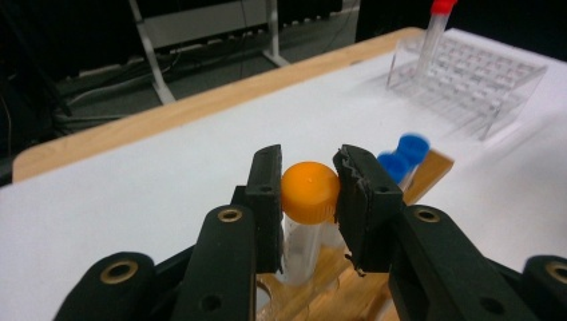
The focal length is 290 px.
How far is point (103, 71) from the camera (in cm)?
185.1
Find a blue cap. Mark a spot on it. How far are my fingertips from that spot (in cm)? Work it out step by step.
Where the fingertips would meet: at (308, 180), depth: about 11.4 cm
Blue cap: at (392, 162), depth: about 14.9 cm
Ahead = object depth - fingertip depth = 14.9 - 11.4 = 3.5 cm
Right of the fingertips: about 4.6 cm
Down from the fingertips: about -0.7 cm
Distance = sqrt(ahead^2 + right^2 + down^2) = sqrt(3.5^2 + 4.6^2 + (-0.7)^2) = 5.8 cm
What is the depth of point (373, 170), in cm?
8.5
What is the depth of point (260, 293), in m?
0.138
